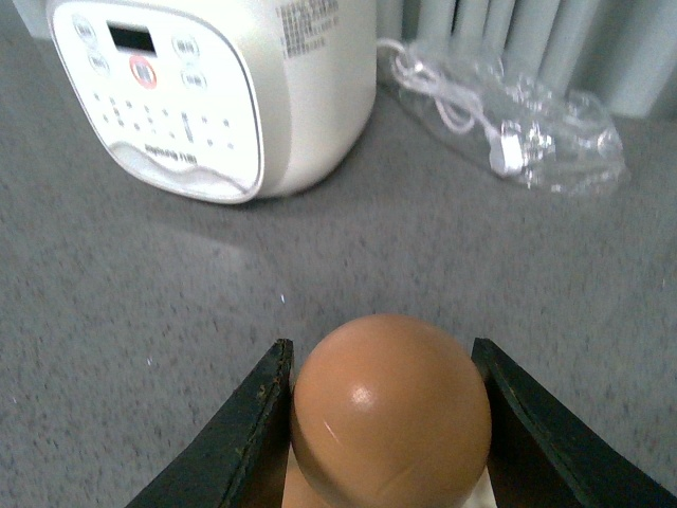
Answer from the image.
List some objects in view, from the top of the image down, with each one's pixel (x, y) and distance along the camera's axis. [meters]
- white cable in plastic bag: [464, 94]; 0.401 m
- white rice cooker: [212, 101]; 0.252 m

